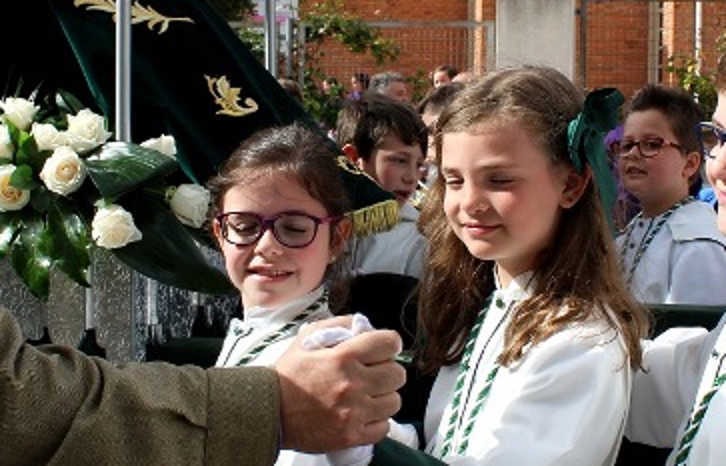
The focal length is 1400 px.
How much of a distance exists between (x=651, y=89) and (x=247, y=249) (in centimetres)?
223

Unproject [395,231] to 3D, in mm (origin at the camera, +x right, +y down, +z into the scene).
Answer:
(96, -6, 4237)

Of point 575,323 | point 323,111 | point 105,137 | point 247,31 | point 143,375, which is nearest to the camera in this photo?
point 143,375

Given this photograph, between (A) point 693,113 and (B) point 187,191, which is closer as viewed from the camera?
(B) point 187,191

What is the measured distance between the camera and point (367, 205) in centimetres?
311

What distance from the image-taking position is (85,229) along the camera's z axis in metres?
2.98

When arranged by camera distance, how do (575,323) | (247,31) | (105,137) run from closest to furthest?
1. (575,323)
2. (105,137)
3. (247,31)

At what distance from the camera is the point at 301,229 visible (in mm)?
2750

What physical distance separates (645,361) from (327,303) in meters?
0.64

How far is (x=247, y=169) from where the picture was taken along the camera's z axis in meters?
2.84

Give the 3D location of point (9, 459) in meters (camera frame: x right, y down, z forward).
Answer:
(-0.41, 0.26, 1.62)

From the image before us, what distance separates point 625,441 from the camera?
2.66 meters

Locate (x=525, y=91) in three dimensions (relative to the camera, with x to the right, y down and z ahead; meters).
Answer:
(0.29, -0.25, 2.50)

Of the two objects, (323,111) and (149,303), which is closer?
(149,303)

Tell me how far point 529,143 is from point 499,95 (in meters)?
0.11

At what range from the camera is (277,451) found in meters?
1.77

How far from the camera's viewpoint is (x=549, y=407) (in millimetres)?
2199

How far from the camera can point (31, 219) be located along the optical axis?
9.94 feet

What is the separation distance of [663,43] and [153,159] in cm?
1439

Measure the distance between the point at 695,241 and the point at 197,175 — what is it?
158 cm

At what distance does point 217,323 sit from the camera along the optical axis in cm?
339

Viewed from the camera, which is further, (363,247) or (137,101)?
(363,247)

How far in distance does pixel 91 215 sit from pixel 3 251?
0.20m
